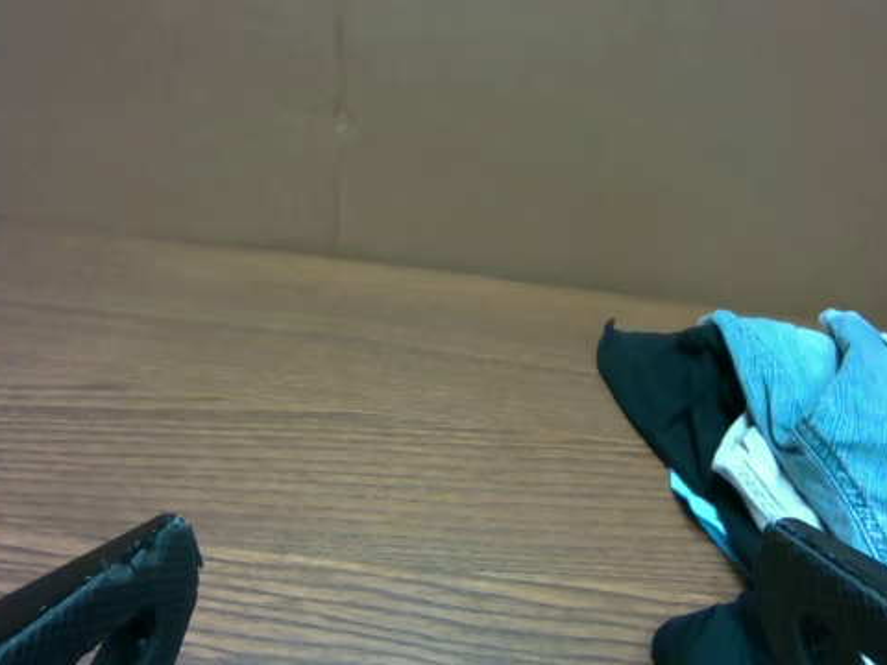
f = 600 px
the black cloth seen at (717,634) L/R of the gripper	right
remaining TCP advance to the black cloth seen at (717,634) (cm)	11.2
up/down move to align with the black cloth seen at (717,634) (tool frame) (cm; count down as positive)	15.9
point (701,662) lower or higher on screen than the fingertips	lower
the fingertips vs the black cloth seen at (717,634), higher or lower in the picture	higher
